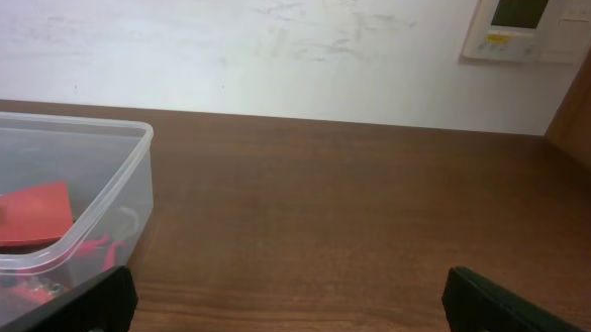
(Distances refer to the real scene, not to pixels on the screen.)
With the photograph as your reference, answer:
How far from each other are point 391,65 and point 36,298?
0.579 meters

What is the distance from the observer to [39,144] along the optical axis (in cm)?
32.7

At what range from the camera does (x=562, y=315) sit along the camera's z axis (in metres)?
0.305

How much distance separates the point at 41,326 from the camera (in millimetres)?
61

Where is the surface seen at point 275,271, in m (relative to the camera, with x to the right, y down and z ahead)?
(-0.019, 0.101, 0.312)

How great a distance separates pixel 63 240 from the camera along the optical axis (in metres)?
0.191

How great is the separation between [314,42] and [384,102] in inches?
6.93

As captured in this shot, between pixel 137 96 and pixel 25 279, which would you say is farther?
pixel 137 96

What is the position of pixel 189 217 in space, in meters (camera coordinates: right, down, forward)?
(-0.118, 0.057, 0.363)

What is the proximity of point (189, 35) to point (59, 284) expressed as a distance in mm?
458

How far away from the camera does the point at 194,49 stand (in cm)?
55.8

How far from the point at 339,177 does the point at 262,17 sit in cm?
29.6

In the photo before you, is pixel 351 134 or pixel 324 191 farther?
pixel 351 134

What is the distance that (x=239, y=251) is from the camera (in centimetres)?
32.8

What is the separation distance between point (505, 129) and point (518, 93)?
0.077 meters

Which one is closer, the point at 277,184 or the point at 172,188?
the point at 172,188

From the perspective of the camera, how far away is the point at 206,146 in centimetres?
50.5

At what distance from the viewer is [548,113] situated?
660 millimetres

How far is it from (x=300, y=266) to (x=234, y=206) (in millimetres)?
115

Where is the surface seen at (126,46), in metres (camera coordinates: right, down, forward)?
(-0.289, -0.204, 0.548)

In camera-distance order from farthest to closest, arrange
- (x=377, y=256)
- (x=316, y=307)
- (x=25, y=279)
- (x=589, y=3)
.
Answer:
(x=589, y=3), (x=377, y=256), (x=316, y=307), (x=25, y=279)

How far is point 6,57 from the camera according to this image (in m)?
0.545

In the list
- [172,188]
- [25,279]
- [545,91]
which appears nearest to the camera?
[25,279]
